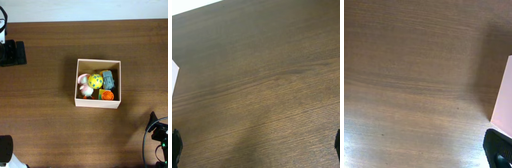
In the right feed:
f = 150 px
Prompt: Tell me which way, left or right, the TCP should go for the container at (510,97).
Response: right

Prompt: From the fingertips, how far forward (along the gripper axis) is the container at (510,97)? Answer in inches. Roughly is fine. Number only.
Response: 9

